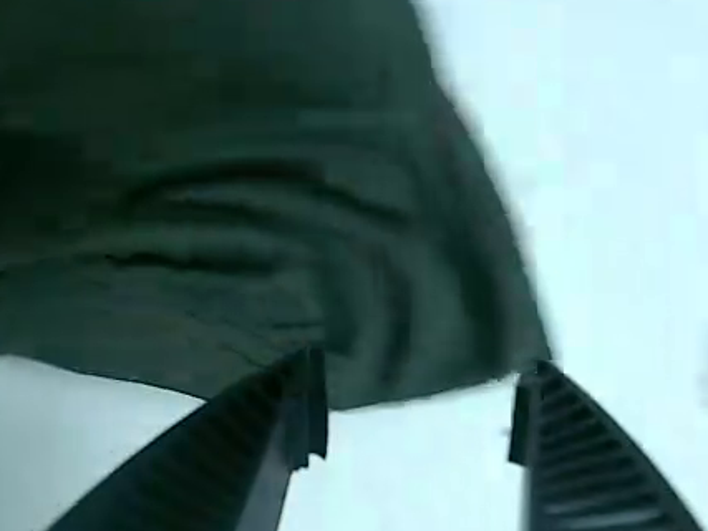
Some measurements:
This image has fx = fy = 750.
Q: what is distance of pixel (131, 418) to the camera
(in cm) Roughly is fine.
A: 24
Q: distance camera pixel (498, 472)
(in cm) Roughly is fine.
A: 24
Q: Does pixel (239, 241) or pixel (191, 490) sit farther from the camera?
A: pixel (239, 241)
Q: I want to know how far pixel (428, 67) is from the camera. (in cm) Roughly is fine.
A: 24
Q: Which lies at the greater depth: pixel (528, 30) or pixel (544, 385)?
A: pixel (528, 30)
Q: Using depth, how far is pixel (191, 490) from pixel (428, 67) in cm? Roughly is fine.
A: 18
Q: What distance is there between pixel (131, 418) and pixel (528, 30) in cm? Roughly is fine.
A: 18
